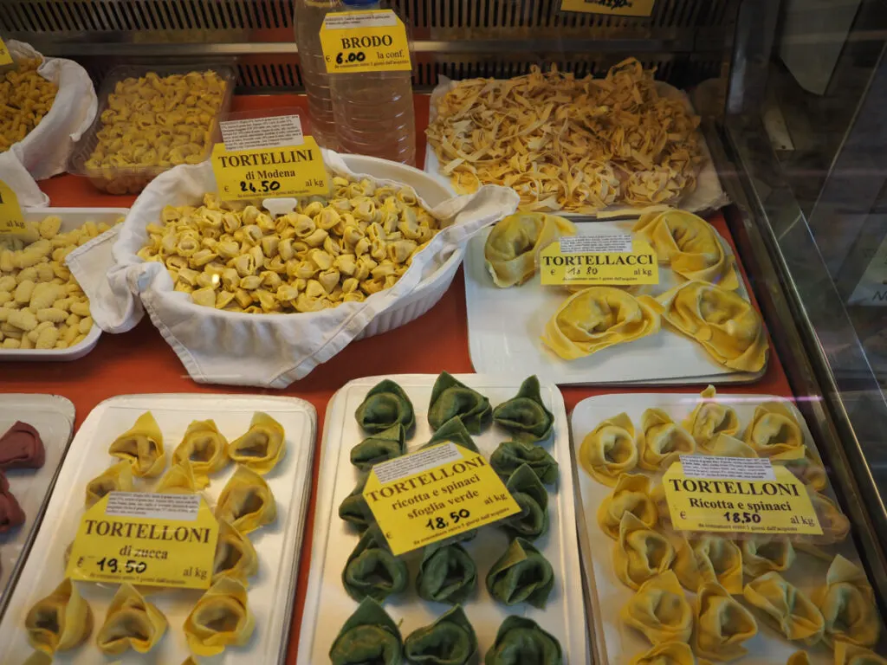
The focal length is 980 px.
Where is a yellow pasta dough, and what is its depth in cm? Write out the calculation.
Pixel: (599, 321)
Endpoints: (542, 336), (660, 306)
Apparent span = √((660 - 542)² + (336 - 306)²) = 122 px
Real span ≈ 11.2 cm
Depth = focal length × real span / apparent span = 980 × 11.2 / 122 = 90.0 cm
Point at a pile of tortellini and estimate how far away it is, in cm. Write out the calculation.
Pixel: (293, 248)
Endpoints: (141, 256), (439, 229)
Apparent span = √((439 - 141)² + (256 - 229)²) = 299 px
Real span ≈ 27.3 cm
Depth = focal length × real span / apparent span = 980 × 27.3 / 299 = 89.5 cm
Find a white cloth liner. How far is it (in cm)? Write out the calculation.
Pixel: (245, 332)
Endpoints: (93, 303), (514, 208)
Apparent span = √((514 - 93)² + (303 - 208)²) = 432 px
Real span ≈ 37.8 cm
Depth = focal length × real span / apparent span = 980 × 37.8 / 432 = 85.8 cm
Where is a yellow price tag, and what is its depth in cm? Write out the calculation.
Pixel: (435, 496)
Endpoints: (367, 504), (504, 487)
Apparent span = √((504 - 367)² + (504 - 487)²) = 138 px
Real span ≈ 10.5 cm
Depth = focal length × real span / apparent span = 980 × 10.5 / 138 = 74.6 cm
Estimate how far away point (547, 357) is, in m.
0.897
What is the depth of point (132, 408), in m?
0.843
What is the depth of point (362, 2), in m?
0.954
